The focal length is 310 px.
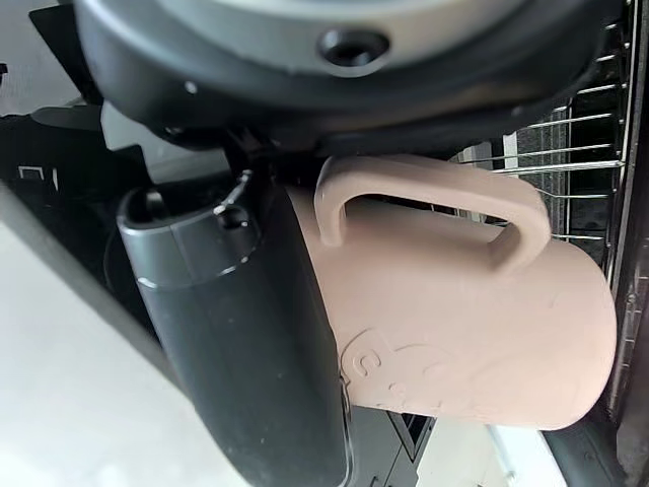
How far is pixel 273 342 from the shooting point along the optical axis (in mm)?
66

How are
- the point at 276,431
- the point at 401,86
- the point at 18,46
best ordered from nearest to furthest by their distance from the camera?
the point at 401,86 < the point at 276,431 < the point at 18,46

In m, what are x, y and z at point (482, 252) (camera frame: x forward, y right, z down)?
(0.107, 0.055, -0.001)

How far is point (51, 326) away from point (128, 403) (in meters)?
0.037

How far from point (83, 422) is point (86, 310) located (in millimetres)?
37

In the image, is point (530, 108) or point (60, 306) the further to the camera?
point (60, 306)

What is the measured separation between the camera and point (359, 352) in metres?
0.107

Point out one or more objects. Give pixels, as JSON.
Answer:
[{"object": "single handle", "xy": [426, 198]}]

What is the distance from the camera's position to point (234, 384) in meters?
0.067

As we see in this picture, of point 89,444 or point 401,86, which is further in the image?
point 89,444

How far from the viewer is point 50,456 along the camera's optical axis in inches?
3.80

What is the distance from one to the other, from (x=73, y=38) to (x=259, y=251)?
11.4 centimetres

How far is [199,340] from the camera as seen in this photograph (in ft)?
0.204

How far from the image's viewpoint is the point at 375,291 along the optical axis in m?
0.104

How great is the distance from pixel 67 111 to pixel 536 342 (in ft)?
0.587

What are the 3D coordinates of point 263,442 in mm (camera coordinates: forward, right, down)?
(73, -14, 44)

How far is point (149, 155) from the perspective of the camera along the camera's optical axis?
5.7 centimetres

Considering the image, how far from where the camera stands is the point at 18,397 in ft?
0.300
